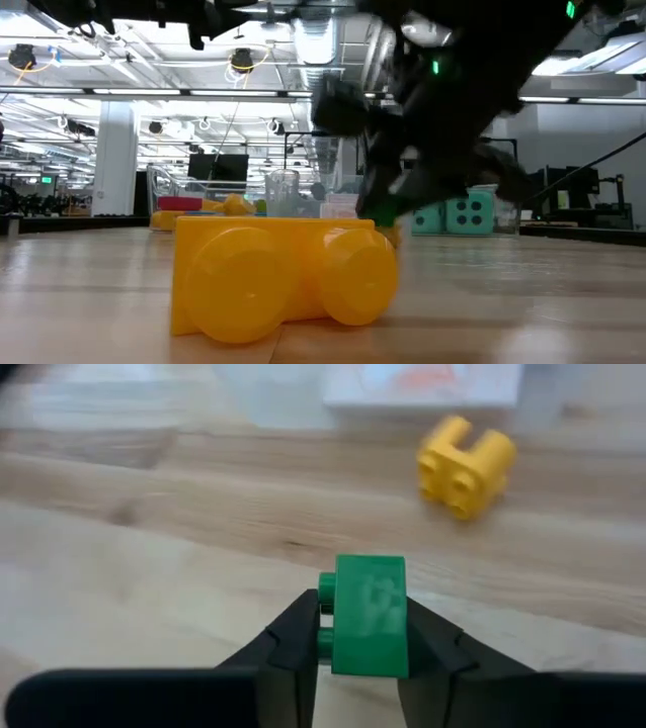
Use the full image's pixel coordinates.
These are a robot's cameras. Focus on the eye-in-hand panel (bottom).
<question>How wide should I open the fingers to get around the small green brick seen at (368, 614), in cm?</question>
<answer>2</answer>
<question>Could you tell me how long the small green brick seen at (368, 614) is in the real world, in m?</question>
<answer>0.03</answer>
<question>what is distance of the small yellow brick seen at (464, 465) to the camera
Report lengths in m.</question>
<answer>0.12</answer>
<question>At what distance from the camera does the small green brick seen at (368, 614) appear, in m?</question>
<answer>0.09</answer>
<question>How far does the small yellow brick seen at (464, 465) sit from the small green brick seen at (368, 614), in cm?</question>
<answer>7</answer>
